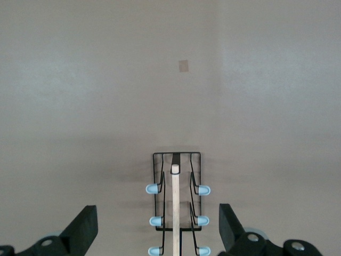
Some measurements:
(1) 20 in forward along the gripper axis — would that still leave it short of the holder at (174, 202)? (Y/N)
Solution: N
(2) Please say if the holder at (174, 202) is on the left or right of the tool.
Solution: From what I can see, right.
